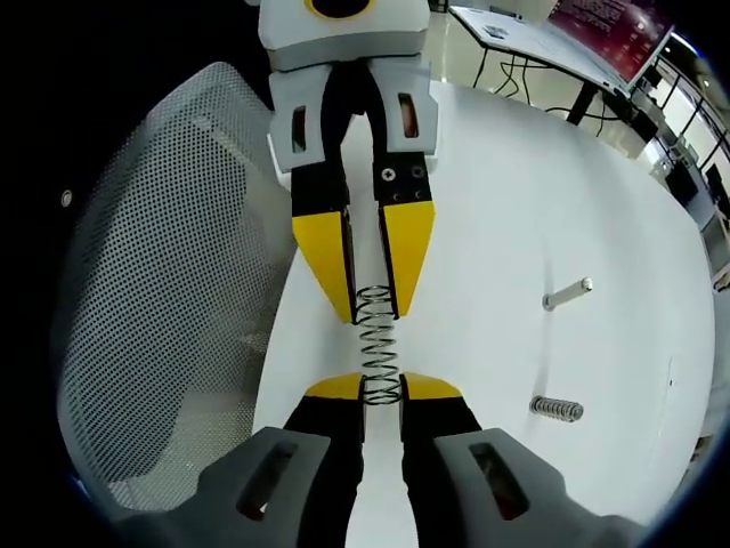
- distance camera to the surface at (237, 256) (millimeters): 195
- the surface at (511, 320) distance from viewpoint (millimeters): 180
- depth at the surface at (302, 323) (millimeters): 188
